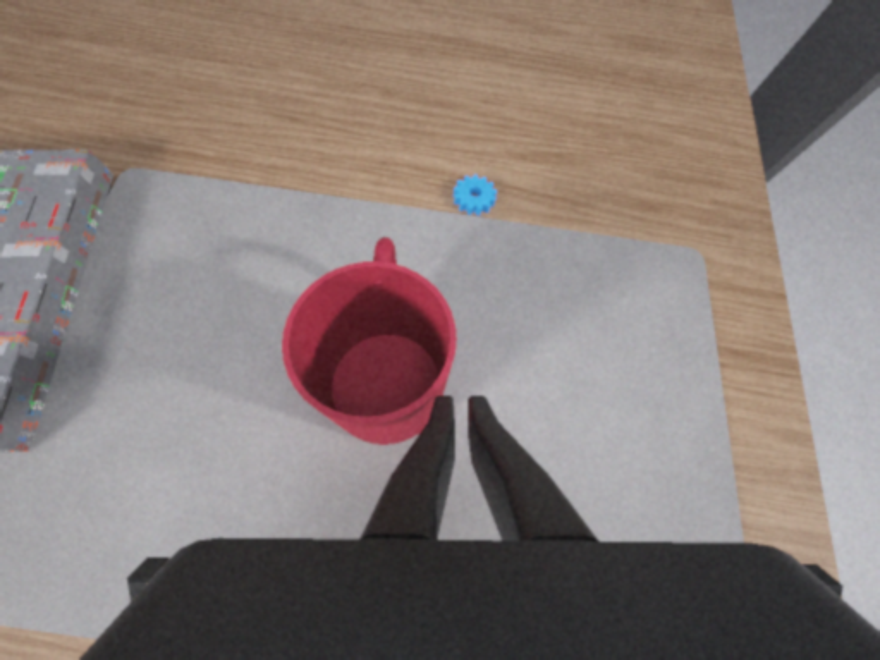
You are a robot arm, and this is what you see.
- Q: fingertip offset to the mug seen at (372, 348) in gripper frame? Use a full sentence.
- The three-part move needed to put the fingertips on the mug seen at (372, 348) is 58 mm left, 1 mm up and 118 mm forward.
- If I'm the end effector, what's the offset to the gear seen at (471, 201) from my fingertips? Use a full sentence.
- The arm brings its fingertips to the gear seen at (471, 201) by translating the gripper 16 mm right, 109 mm up and 188 mm forward.
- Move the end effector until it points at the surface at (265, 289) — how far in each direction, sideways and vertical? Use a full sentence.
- The planar move that aligns the end effector with the surface at (265, 289) is 141 mm left and 40 mm up.
